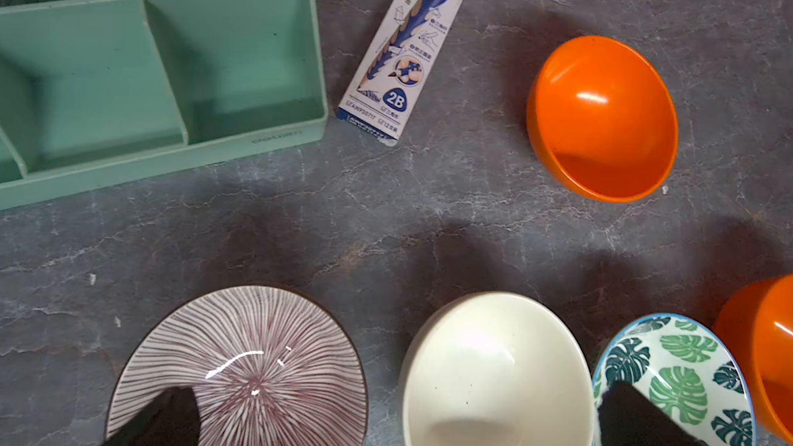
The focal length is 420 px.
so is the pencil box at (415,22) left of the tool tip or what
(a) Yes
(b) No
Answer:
(b) No
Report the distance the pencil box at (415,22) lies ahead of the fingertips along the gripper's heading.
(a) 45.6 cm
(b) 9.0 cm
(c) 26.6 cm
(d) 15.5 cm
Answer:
(c) 26.6 cm
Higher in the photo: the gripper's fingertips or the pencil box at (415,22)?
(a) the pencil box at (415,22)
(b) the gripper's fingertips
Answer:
(a) the pencil box at (415,22)
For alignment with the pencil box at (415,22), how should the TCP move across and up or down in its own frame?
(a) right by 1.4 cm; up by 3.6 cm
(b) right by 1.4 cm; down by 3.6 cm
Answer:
(a) right by 1.4 cm; up by 3.6 cm
